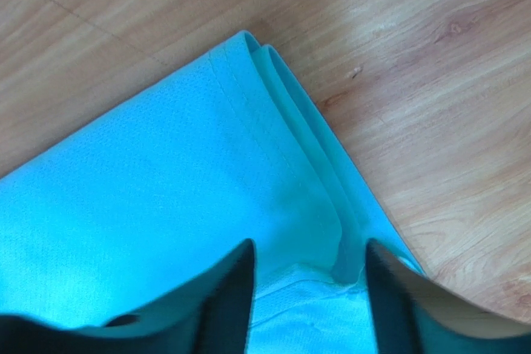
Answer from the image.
How far to the side of the end effector does the cloth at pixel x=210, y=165 lie?
A) 1.6 in left
B) 1.6 in right
A
